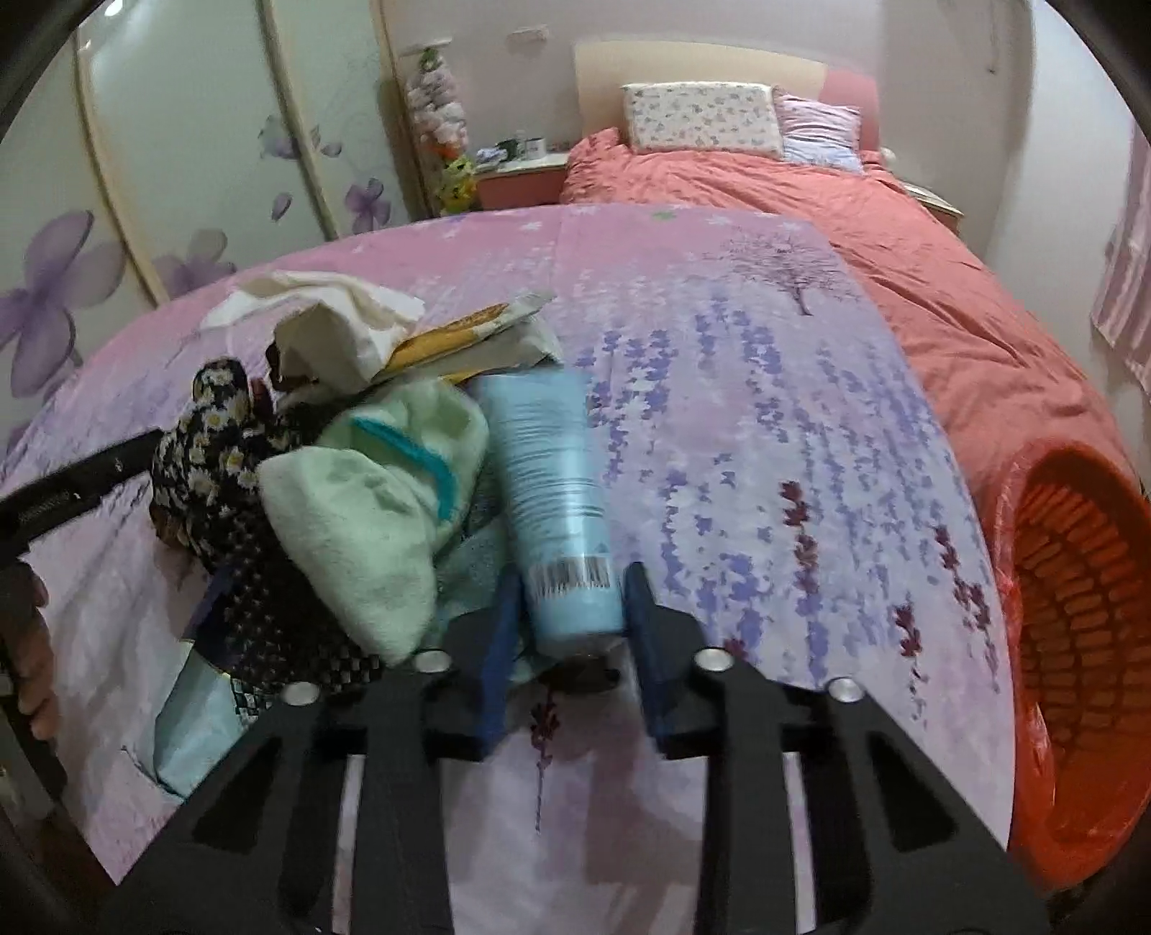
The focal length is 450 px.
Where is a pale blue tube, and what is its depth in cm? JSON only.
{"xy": [537, 411], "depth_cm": 14.4}
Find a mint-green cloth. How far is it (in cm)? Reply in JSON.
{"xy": [361, 508], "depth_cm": 10.4}
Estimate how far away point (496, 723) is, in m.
0.070
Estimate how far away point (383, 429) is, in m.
0.138
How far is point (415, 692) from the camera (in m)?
0.065
